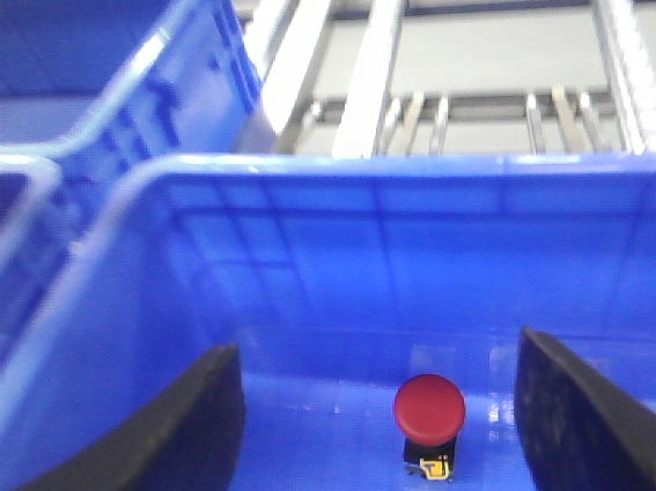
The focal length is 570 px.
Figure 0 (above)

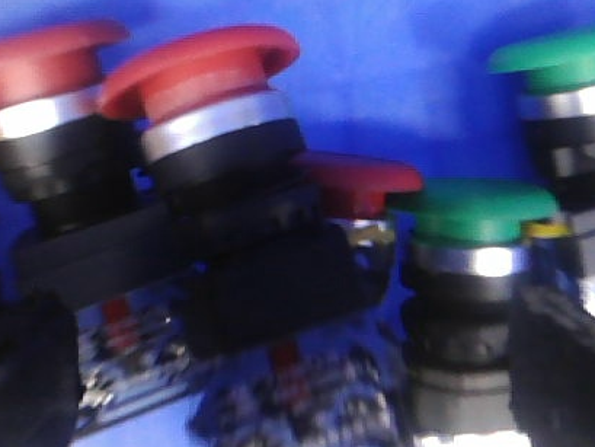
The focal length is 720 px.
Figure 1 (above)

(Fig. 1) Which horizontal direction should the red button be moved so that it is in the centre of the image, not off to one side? right
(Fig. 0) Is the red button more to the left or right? right
